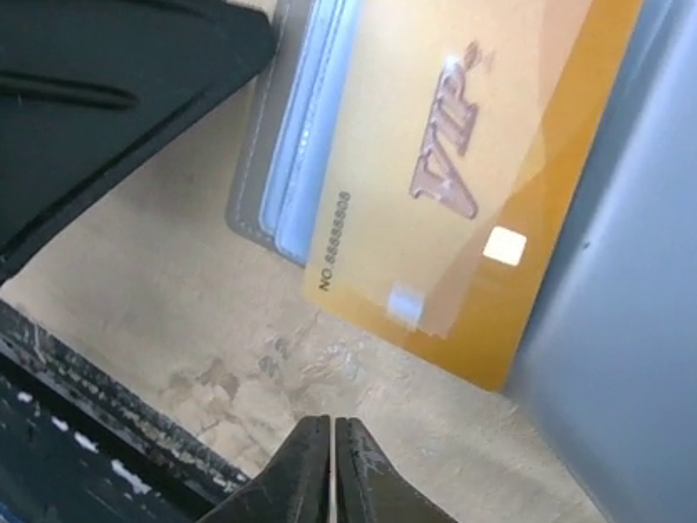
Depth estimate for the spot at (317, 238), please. 175 millimetres
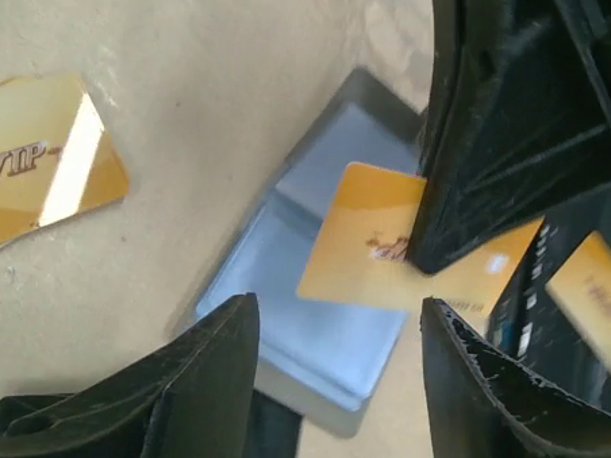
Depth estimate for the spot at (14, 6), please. 263 millimetres
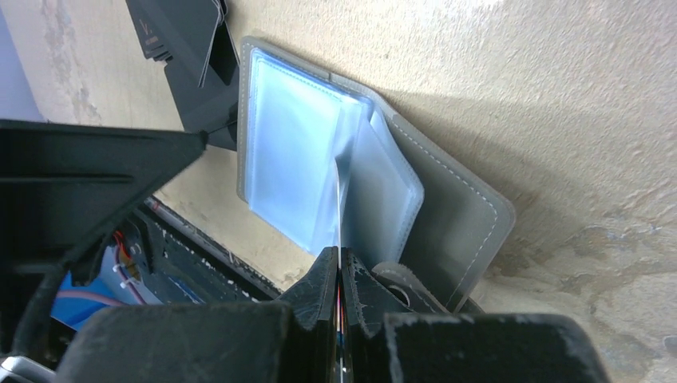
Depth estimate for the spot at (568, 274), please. 124 millimetres
